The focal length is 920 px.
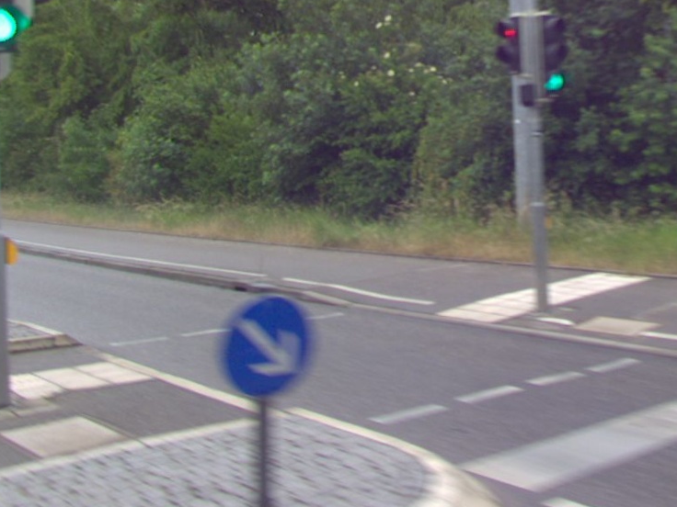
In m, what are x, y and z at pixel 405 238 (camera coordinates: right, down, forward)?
(1.28, -0.28, 17.46)

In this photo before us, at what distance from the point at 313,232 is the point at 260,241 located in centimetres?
233

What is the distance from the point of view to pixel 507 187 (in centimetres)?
1616

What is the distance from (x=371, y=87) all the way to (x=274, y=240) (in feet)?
12.6

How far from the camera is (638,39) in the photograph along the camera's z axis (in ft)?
51.2

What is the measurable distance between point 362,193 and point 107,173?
62.4 feet

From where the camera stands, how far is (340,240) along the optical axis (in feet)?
54.7

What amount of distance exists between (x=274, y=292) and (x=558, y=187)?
566cm

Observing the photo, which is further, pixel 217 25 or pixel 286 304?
pixel 217 25

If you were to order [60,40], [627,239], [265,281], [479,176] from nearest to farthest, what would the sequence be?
1. [627,239]
2. [265,281]
3. [479,176]
4. [60,40]

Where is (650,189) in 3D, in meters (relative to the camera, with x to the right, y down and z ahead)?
(5.16, -1.00, 14.61)

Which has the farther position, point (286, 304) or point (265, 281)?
point (265, 281)

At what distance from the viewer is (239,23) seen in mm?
35979

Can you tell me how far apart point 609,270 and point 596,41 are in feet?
16.7

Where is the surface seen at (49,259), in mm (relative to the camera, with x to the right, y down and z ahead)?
(-5915, 69, 20448)

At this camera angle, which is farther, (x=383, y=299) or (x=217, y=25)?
(x=217, y=25)

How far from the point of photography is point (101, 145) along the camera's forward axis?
35.4 metres

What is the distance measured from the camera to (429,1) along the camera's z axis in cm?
2593

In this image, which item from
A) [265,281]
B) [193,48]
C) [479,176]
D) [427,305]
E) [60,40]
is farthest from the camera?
[60,40]

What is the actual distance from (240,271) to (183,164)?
12.7 m

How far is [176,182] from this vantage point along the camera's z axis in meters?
26.9

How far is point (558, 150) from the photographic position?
640 inches

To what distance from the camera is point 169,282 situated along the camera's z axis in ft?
49.9
